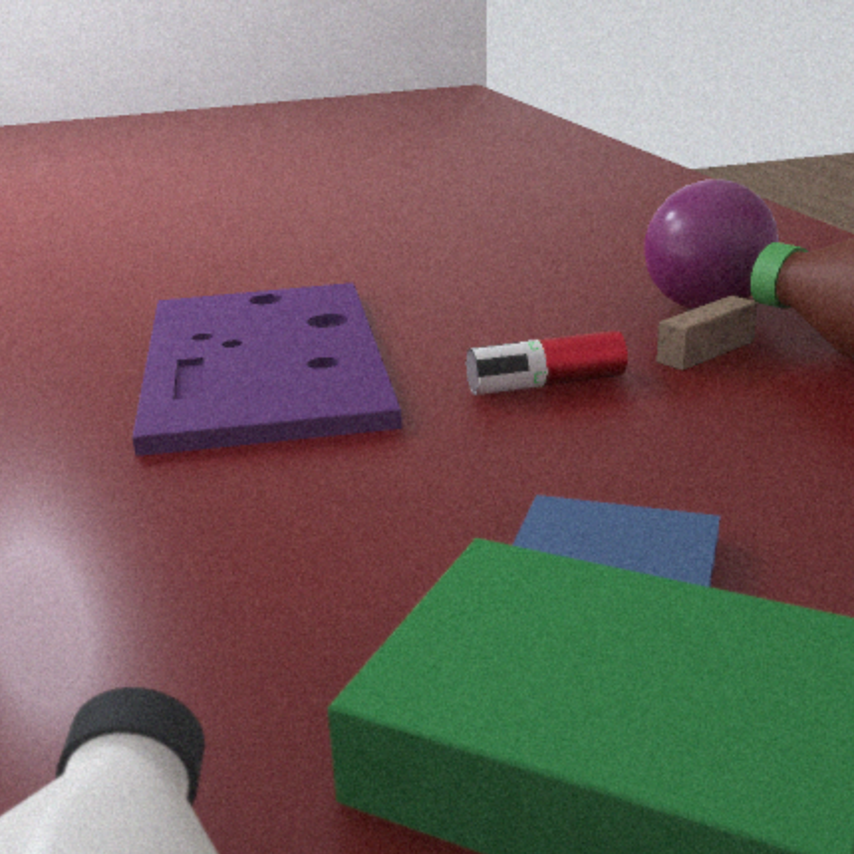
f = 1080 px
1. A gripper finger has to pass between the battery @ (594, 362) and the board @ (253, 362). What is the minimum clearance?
3.6 cm
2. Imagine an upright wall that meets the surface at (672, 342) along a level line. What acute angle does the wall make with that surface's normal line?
90 deg
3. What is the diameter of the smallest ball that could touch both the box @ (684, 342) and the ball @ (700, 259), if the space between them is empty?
1.3 cm
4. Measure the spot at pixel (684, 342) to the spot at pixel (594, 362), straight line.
4.5 cm
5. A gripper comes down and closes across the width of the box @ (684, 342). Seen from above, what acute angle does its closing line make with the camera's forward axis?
40 deg
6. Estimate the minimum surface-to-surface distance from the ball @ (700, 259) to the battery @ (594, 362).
7.1 cm
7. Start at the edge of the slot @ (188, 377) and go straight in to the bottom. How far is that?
0.4 cm
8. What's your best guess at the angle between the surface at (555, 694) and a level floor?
0 deg
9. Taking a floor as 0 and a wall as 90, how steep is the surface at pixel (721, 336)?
90 deg
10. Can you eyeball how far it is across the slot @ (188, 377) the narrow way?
1.3 cm
